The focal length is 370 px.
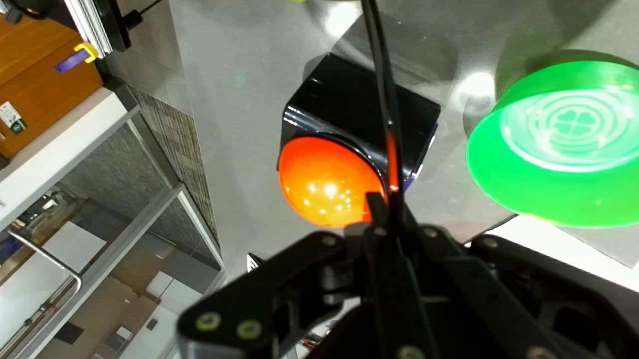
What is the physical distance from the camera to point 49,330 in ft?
8.29

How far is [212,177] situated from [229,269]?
1.549 ft

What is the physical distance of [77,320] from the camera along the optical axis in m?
3.54

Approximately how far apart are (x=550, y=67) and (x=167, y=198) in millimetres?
3336

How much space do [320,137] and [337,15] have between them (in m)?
0.10

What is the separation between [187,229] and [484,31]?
4038 mm

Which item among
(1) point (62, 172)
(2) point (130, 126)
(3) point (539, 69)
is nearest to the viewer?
(3) point (539, 69)

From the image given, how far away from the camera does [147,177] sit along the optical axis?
10.670 ft

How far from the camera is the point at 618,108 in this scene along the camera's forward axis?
228 mm

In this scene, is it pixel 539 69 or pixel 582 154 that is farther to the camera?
pixel 582 154

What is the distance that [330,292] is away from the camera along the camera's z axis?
0.12m

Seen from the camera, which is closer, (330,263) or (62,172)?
(330,263)

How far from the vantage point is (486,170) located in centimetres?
27.3

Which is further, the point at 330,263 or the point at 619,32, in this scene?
the point at 619,32

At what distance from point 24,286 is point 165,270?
4.149 feet

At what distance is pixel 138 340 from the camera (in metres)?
3.78

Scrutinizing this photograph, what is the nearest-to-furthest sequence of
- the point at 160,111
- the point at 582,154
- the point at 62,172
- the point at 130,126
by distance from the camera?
the point at 582,154
the point at 62,172
the point at 160,111
the point at 130,126

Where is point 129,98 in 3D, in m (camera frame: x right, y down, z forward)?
(-1.267, -0.536, 2.437)

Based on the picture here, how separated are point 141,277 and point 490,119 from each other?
4.53m

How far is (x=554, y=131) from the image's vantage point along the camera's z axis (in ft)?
0.85

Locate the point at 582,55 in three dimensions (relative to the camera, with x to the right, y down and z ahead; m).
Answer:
(0.157, -0.075, 0.220)

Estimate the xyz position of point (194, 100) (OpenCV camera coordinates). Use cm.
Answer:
(-15.7, -9.9, 45.9)

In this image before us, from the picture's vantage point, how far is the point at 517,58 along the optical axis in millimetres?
239
